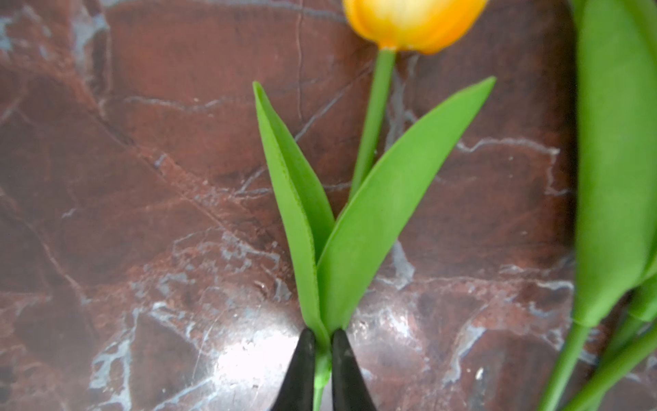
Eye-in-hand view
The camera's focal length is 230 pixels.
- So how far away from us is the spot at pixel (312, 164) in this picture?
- 0.08 metres or so.
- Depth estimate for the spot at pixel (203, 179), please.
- Estimated at 0.08 metres.
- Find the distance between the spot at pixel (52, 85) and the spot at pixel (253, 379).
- 0.13 metres
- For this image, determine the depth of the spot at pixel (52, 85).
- Close to 0.08 metres.
